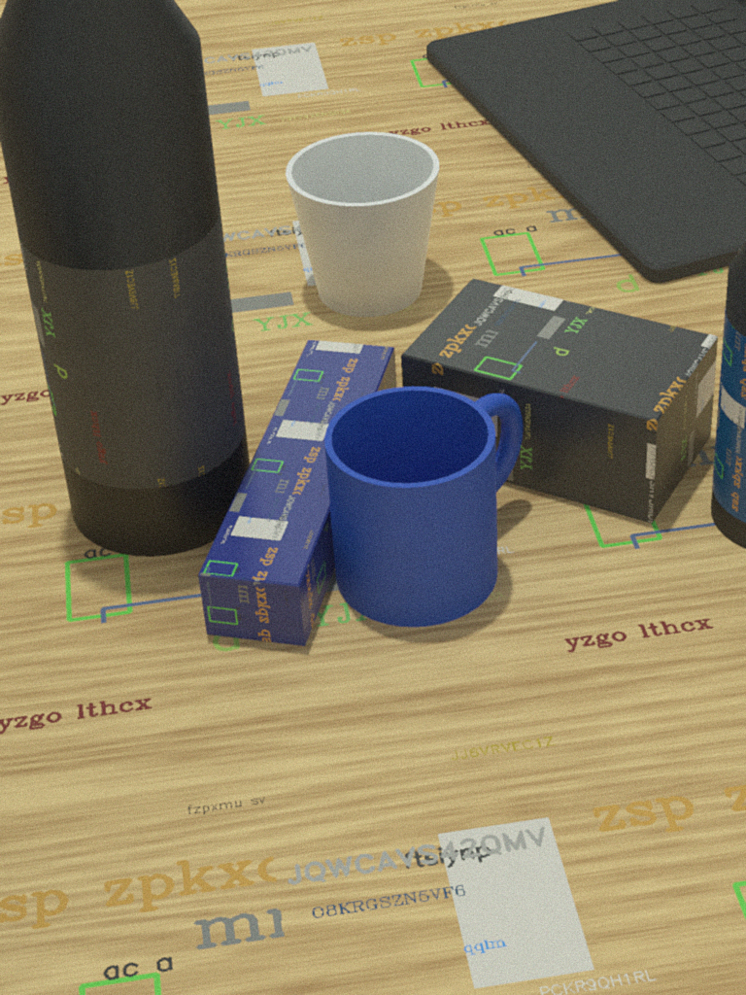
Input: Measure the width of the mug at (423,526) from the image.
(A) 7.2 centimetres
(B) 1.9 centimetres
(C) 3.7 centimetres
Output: A
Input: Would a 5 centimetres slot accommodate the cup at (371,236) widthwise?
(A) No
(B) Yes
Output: A
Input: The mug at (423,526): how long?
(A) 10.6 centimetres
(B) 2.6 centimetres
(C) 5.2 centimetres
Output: A
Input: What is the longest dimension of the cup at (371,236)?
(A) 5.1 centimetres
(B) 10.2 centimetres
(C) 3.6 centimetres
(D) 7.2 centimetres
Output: B
